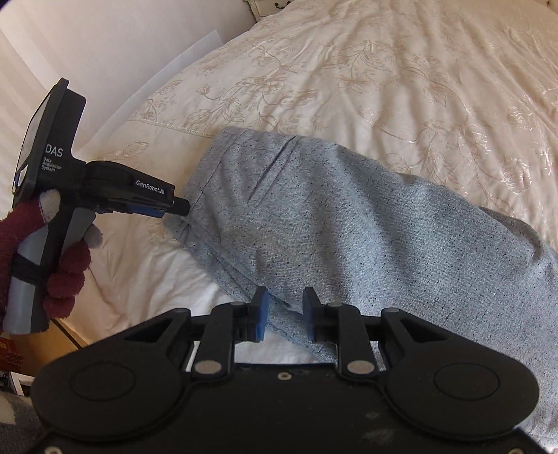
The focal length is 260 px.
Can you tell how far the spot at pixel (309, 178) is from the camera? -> 258 millimeters.
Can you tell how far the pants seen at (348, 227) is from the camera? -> 223 millimeters.
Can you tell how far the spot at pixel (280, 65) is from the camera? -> 431 millimeters.
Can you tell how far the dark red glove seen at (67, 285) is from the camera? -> 153 millimeters.
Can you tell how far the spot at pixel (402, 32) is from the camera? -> 429 millimeters.
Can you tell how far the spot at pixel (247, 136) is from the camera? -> 312 millimeters.
